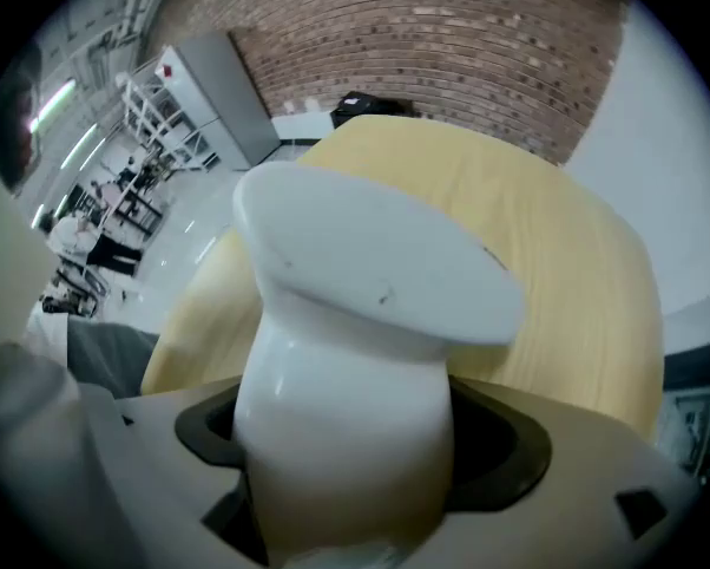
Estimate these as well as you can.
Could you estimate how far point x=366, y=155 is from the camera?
0.204m
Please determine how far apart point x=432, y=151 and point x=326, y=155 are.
0.142m
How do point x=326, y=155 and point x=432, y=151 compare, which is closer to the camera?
Point x=432, y=151
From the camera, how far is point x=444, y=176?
0.167m
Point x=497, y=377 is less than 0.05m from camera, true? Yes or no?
No
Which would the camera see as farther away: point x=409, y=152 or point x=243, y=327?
Point x=409, y=152
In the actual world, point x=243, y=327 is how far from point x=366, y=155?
0.243m
